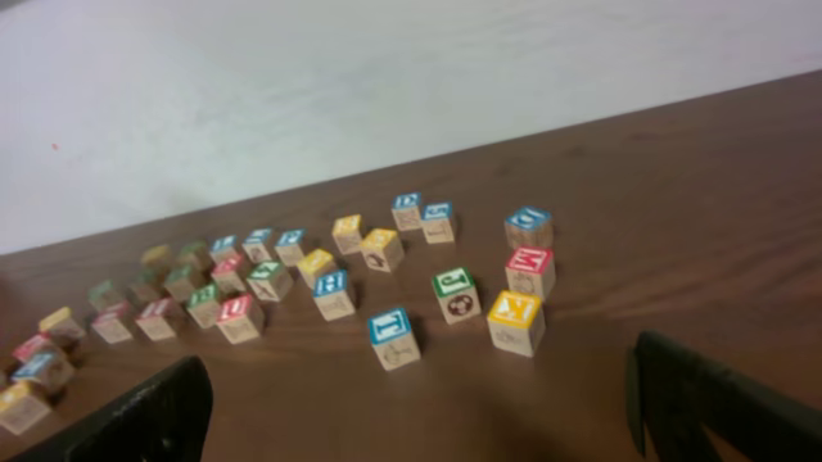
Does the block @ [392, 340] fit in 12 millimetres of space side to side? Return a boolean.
False
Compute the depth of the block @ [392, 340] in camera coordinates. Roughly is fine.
306 millimetres.
